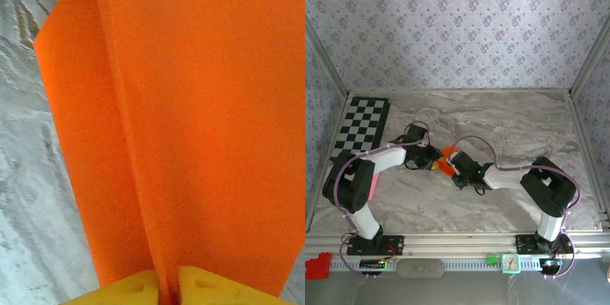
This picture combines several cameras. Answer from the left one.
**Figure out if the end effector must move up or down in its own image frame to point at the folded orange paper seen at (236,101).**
Up from the camera's view.

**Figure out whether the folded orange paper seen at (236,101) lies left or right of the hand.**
Pretty sure it's right.

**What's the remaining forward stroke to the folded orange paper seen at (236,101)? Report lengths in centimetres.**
Close to 3cm.

